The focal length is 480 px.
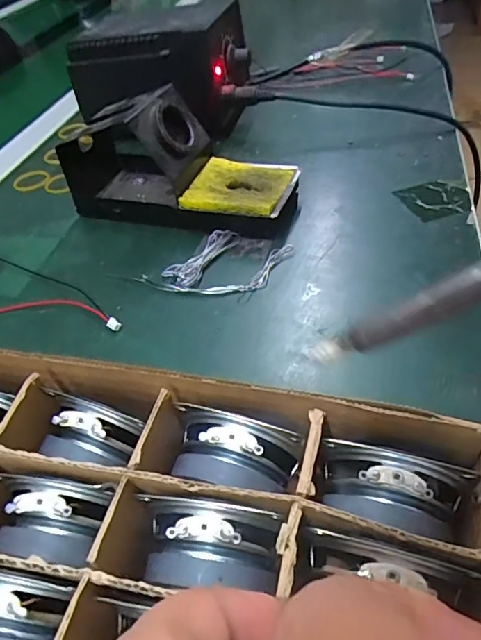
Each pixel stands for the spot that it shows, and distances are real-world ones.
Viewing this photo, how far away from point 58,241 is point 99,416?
22.1cm

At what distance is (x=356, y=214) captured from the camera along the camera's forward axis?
0.338m

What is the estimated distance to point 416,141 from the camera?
400 mm

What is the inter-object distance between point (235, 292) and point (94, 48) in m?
0.276

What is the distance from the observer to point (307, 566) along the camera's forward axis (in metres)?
0.150

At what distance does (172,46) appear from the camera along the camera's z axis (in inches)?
15.72

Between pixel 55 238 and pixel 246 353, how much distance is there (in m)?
0.189

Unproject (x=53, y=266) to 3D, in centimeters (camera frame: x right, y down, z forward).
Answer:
(-12.7, -3.6, 32.6)

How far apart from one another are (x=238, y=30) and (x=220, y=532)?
0.442 m

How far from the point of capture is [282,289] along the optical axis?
11.51 inches

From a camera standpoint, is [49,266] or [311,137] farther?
[311,137]

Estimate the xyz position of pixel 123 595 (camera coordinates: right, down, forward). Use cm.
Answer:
(-3.2, 7.4, 12.9)

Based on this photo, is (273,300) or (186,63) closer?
(273,300)

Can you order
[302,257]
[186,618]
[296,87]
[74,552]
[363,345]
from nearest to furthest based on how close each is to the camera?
[186,618]
[74,552]
[363,345]
[302,257]
[296,87]

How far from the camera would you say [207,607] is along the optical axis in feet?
0.328

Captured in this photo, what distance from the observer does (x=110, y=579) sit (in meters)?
0.131

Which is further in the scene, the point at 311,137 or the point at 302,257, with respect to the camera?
the point at 311,137

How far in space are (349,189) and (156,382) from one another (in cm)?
24.9

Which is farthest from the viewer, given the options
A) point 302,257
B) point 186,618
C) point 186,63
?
point 186,63

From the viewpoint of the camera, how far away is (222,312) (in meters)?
0.282

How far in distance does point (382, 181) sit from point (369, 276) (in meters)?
0.113

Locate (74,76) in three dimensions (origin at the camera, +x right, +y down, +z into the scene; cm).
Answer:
(-14.9, -21.9, 42.9)

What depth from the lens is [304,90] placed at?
0.523m
